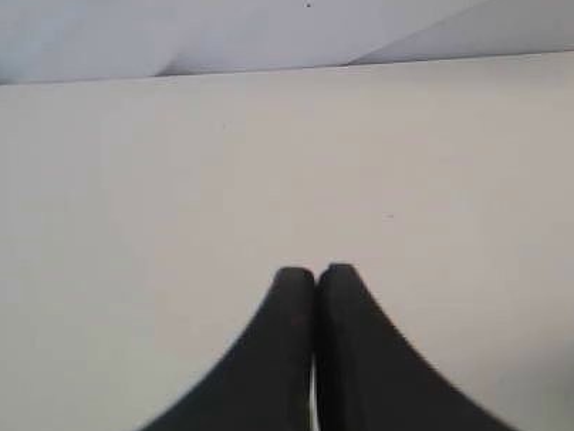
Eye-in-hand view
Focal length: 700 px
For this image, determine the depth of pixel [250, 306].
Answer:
Roughly 0.407 m from the viewpoint.
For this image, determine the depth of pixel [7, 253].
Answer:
Roughly 0.464 m from the viewpoint.
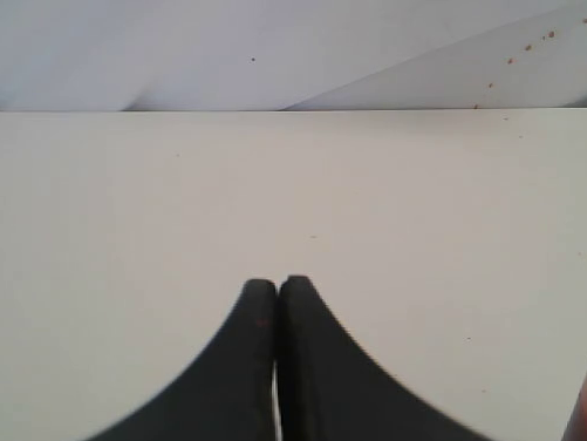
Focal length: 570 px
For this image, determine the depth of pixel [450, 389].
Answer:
Roughly 0.354 m from the viewpoint.
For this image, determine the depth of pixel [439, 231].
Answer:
Roughly 0.493 m from the viewpoint.
